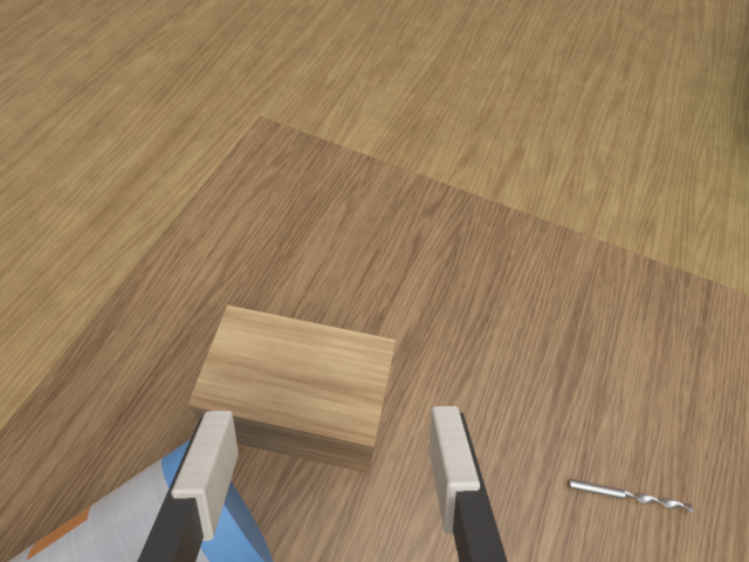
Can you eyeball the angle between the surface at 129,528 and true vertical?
77°.

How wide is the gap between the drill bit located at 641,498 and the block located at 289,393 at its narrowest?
0.105 meters.

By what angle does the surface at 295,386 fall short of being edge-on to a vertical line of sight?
90°.

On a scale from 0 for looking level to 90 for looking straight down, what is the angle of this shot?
60°.

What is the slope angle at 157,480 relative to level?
35°.

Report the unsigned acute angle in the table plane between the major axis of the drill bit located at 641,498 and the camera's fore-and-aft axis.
83°.

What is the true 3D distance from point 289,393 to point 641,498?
0.195 meters.

